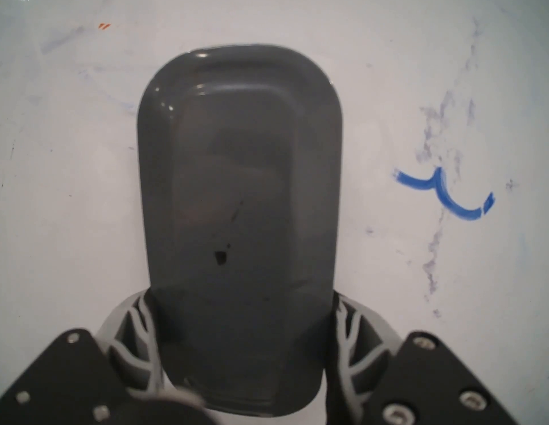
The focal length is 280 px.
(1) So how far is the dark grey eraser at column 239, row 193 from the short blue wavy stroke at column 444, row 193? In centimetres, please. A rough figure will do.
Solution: 7 cm
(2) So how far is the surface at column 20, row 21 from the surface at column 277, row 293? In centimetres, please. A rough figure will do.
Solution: 15 cm
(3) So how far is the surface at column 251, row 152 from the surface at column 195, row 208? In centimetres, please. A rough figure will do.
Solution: 2 cm
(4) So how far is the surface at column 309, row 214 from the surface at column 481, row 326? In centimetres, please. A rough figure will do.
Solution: 10 cm
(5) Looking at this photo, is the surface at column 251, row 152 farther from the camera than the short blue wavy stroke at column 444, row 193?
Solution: no
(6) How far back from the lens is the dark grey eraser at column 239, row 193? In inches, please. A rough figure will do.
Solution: 3 in
